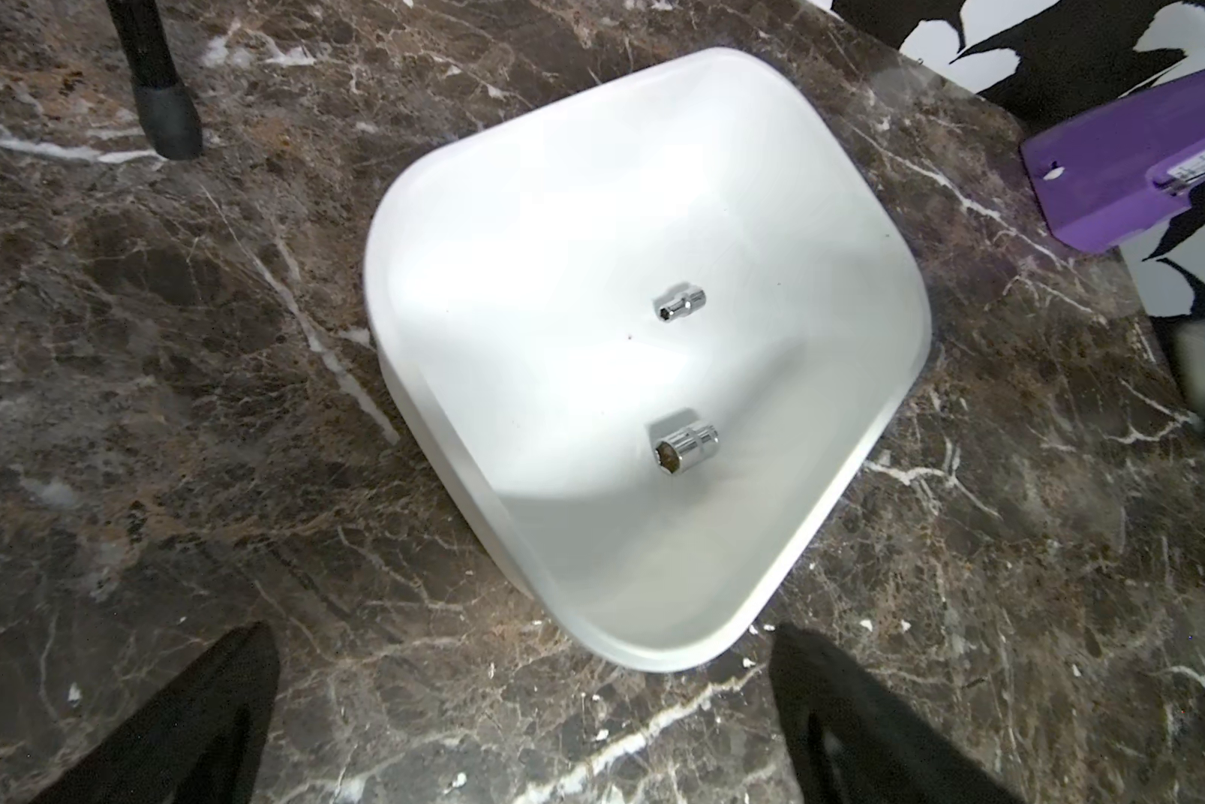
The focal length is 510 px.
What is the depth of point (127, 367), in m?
0.166
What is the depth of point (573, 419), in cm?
22.0
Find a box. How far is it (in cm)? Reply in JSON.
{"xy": [524, 239], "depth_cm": 23.6}
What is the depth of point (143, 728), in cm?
6.7
